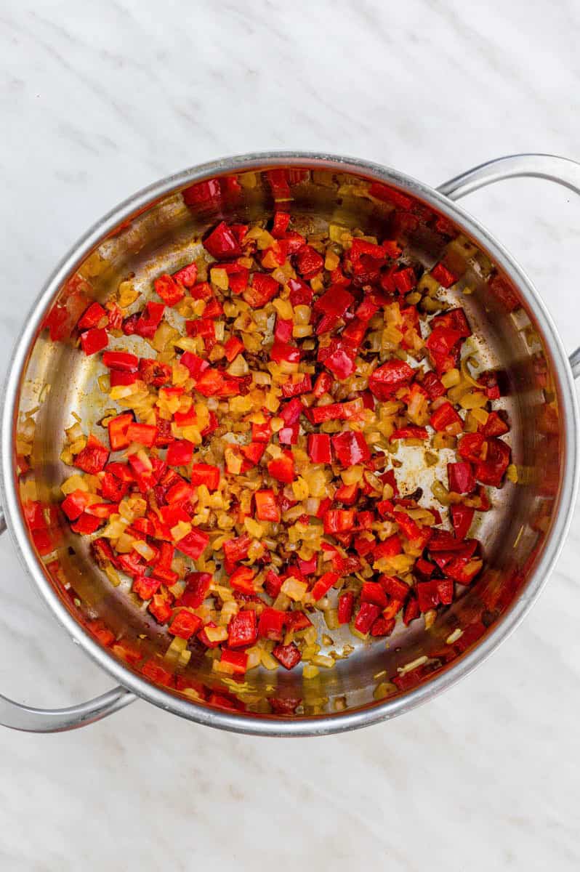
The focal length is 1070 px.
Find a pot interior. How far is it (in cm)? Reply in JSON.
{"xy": [493, 348], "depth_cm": 47.6}
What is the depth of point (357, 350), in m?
0.474
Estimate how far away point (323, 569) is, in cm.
47.2
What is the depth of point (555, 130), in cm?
47.4
